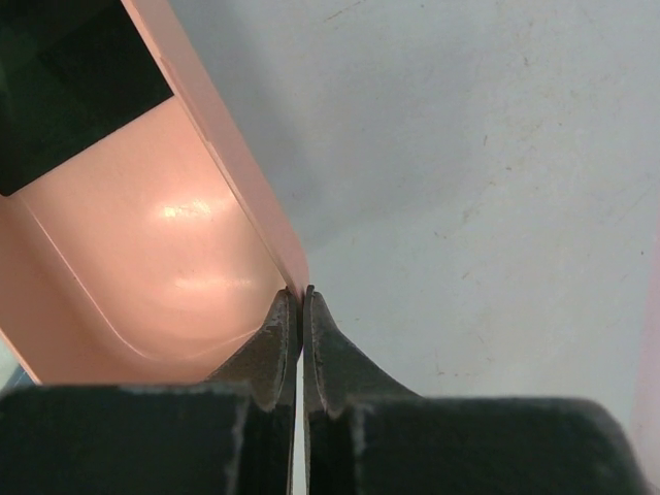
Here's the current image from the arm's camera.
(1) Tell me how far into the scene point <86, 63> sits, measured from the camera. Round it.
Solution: I'd say 15 centimeters.
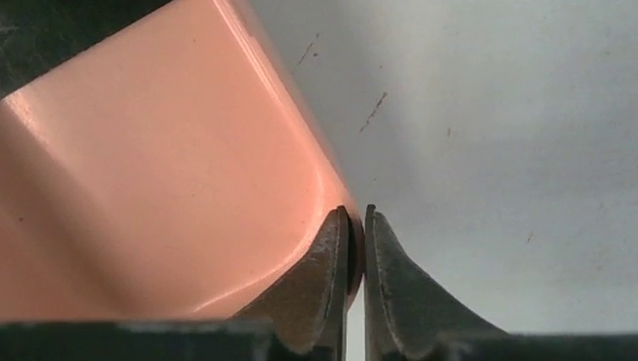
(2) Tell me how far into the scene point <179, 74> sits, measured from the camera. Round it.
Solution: I'd say 15 centimeters.
